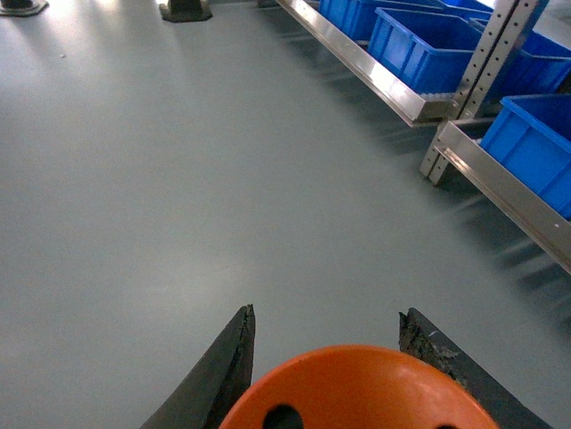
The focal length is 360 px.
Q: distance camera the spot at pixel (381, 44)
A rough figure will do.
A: That's 141 cm.
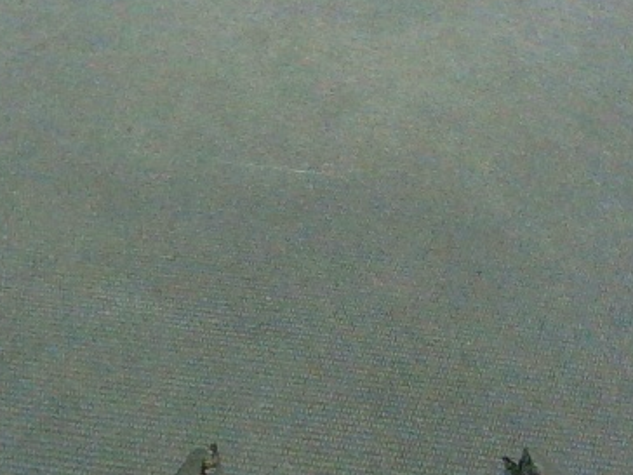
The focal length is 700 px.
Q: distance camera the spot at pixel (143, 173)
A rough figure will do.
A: That's 33 cm.
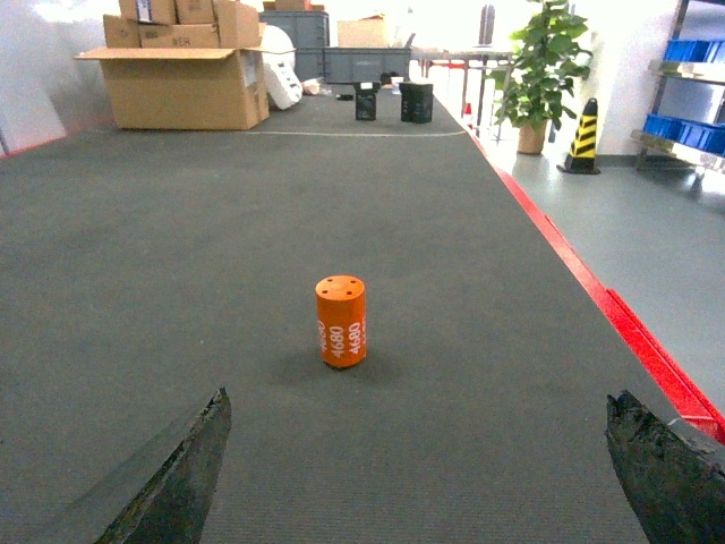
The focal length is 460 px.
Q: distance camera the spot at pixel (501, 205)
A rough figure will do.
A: That's 86 cm.
